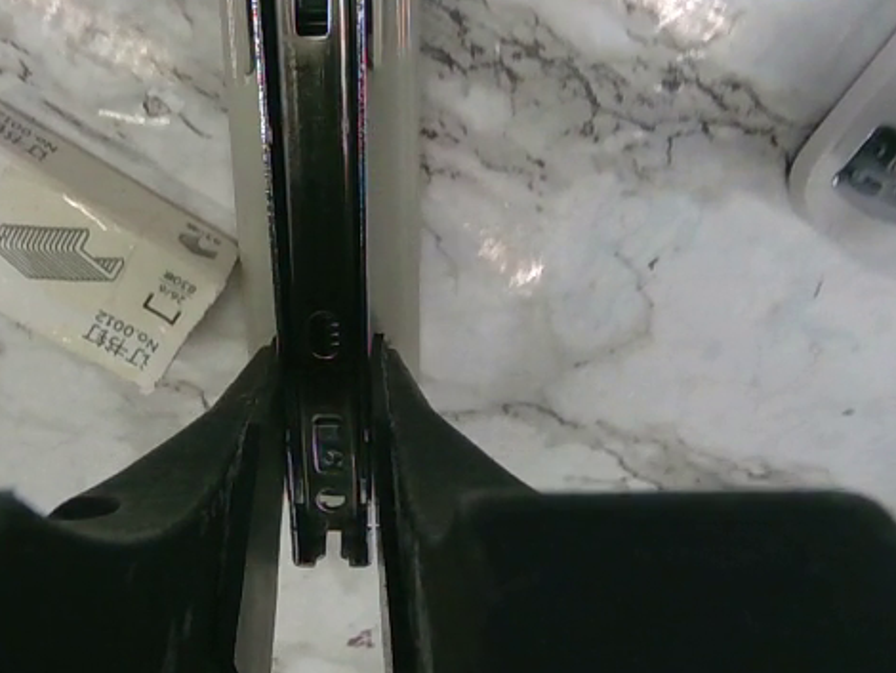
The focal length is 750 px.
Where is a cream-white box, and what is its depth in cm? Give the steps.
Location: (27, 224)
Edge pixels: (20, 322), (112, 170)
Size in pixels = sqrt((112 - 20)**2 + (322 - 170)**2) = 178 px
Actual size ~ 3.4 cm
Distance = focal length * actual size / size in pixels = 750 * 3.4 / 178 = 14.3 cm
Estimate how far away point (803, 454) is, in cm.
17.6
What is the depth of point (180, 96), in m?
0.138
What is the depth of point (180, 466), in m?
0.088
